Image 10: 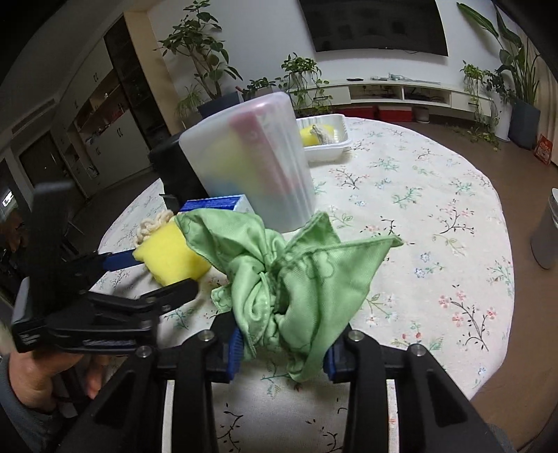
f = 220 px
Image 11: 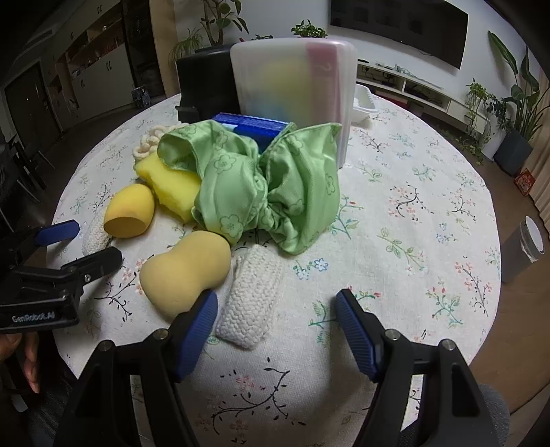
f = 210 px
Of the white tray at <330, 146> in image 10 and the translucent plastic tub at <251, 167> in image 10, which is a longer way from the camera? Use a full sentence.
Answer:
Measured from the camera, the farther of the white tray at <330, 146> in image 10 and the translucent plastic tub at <251, 167> in image 10 is the white tray.
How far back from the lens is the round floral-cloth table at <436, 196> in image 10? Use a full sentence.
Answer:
The range from the camera to the round floral-cloth table at <436, 196> in image 10 is 192 mm.
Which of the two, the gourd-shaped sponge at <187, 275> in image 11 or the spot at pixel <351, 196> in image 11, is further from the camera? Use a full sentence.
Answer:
As for the gourd-shaped sponge at <187, 275> in image 11 and the spot at pixel <351, 196> in image 11, the farther away is the spot at pixel <351, 196> in image 11.
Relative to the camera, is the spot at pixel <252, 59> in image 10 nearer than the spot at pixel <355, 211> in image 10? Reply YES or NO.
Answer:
NO
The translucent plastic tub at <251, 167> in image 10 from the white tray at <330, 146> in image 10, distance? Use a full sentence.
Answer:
As the crow flies, the translucent plastic tub at <251, 167> in image 10 to the white tray at <330, 146> in image 10 is 153 mm.
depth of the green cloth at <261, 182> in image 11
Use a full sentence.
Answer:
The camera is separated from the green cloth at <261, 182> in image 11 by 114 mm.
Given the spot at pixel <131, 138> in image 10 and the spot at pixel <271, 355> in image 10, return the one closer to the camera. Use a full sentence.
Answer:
Of the spot at pixel <271, 355> in image 10 and the spot at pixel <131, 138> in image 10, the one nearer the lens is the spot at pixel <271, 355> in image 10.
